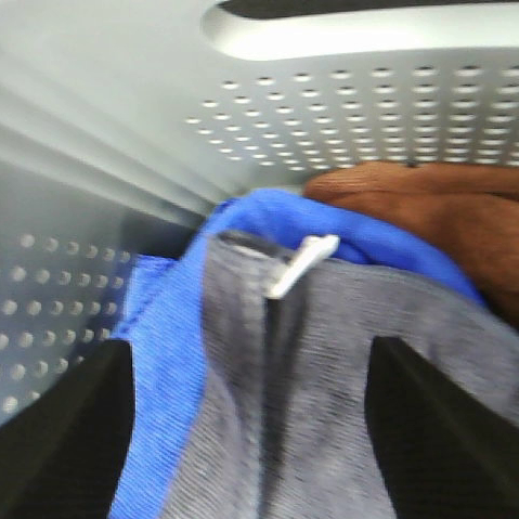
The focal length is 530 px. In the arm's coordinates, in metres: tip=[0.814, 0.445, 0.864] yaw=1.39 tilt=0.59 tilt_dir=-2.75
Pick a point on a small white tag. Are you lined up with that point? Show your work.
Small white tag: at (298, 262)
Spot straight below the gripper: (294, 357)
Offset right in the picture ≈ 0.004 m
Offset up in the picture ≈ 0.027 m
Picture right, in the arm's axes = (cos(yaw), sin(yaw)) = (cos(1.39), sin(1.39)) = (0.180, 0.984)
Picture up, in the arm's axes = (-sin(yaw), cos(yaw)) = (-0.984, 0.180)
Move = offset right × picture right + offset up × picture up = 0.004 × (0.180, 0.984) + 0.027 × (-0.984, 0.180) = (-0.026, 0.009) m
New position = tip + move = (0.814, 0.445) + (-0.026, 0.009) = (0.788, 0.454) m
Length of the move = √((-0.026)² + 0.009²) = 0.028 m
Lined up (within 0.02 m)? 0.028 ≥ 0.02, so no
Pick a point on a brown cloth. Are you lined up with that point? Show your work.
Brown cloth: at (489, 228)
Spot straight below the gripper: (294, 357)
Offset right in the picture ≈ 0.058 m
Offset up in the picture ≈ 0.042 m
Picture right, in the arm's axes = (cos(yaw), sin(yaw)) = (cos(1.39), sin(1.39)) = (0.180, 0.984)
Picture up, in the arm's axes = (-sin(yaw), cos(yaw)) = (-0.984, 0.180)
Move = offset right × picture right + offset up × picture up = 0.058 × (0.180, 0.984) + 0.042 × (-0.984, 0.180) = (-0.031, 0.065) m
New position = tip + move = (0.814, 0.445) + (-0.031, 0.065) = (0.783, 0.510) m
Length of the move = √((-0.031)² + 0.065²) = 0.072 m
Lined up (within 0.02 m)? 0.072 ≥ 0.02, so no
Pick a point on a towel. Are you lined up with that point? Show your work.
Towel: at (315, 380)
Spot straight below the gripper: (294, 357)
Offset right in the picture ≈ 0.004 m
Offset up in the picture ≈ -0.007 m
Picture right, in the arm's axes = (cos(yaw), sin(yaw)) = (cos(1.39), sin(1.39)) = (0.180, 0.984)
Picture up, in the arm's axes = (-sin(yaw), cos(yaw)) = (-0.984, 0.180)
Move = offset right × picture right + offset up × picture up = 0.004 × (0.180, 0.984) + (-0.007) × (-0.984, 0.180) = (0.008, 0.003) m
New position = tip + move = (0.814, 0.445) + (0.008, 0.003) = (0.822, 0.448) m
Length of the move = √(0.008² + 0.003²) = 0.009 m
Lined up (within 0.02 m)? 0.009 < 0.02, so yes
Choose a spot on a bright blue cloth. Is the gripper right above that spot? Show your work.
Bright blue cloth: at (164, 358)
Spot straight below the gripper: (294, 357)
Offset right in the picture ≈ -0.044 m
Offset up in the picture ≈ -0.002 m
Picture right, in the arm's axes = (cos(yaw), sin(yaw)) = (cos(1.39), sin(1.39)) = (0.180, 0.984)
Picture up, in the arm's axes = (-sin(yaw), cos(yaw)) = (-0.984, 0.180)
Move = offset right × picture right + offset up × picture up = -0.044 × (0.180, 0.984) + (-0.002) × (-0.984, 0.180) = (-0.006, -0.044) m
New position = tip + move = (0.814, 0.445) + (-0.006, -0.044) = (0.808, 0.401) m
Length of the move = √((-0.006)² + (-0.044)²) = 0.044 m
Lined up (within 0.02 m)? 0.044 ≥ 0.02, so no
